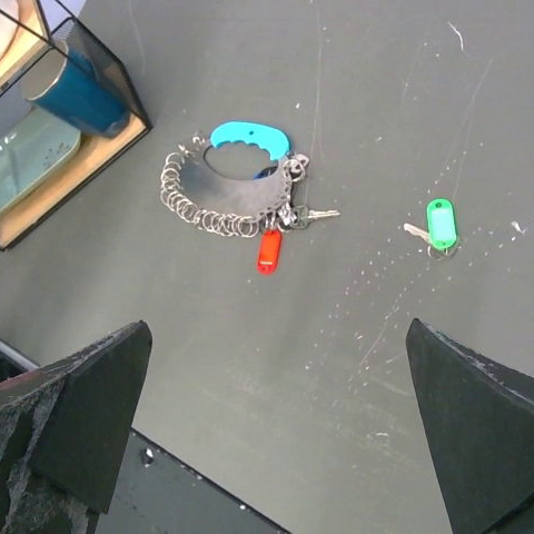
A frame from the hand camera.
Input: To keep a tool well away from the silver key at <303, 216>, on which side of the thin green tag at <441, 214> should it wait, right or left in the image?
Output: right
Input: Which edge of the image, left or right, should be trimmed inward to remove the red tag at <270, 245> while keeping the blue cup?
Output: right
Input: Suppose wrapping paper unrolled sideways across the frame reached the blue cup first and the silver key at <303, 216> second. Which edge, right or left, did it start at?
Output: left
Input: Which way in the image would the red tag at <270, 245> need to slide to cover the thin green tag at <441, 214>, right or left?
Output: right
